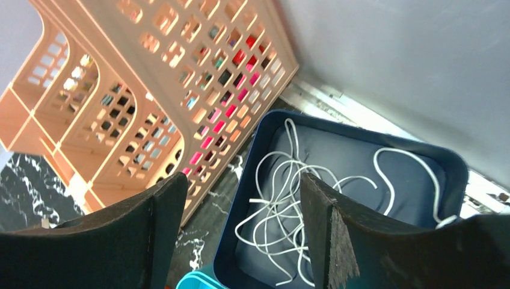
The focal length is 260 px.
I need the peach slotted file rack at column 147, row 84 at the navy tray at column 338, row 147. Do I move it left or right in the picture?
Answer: Right.
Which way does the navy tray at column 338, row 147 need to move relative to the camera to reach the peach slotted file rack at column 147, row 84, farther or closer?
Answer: Closer.
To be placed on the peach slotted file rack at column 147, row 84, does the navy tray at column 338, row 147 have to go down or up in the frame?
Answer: Up.
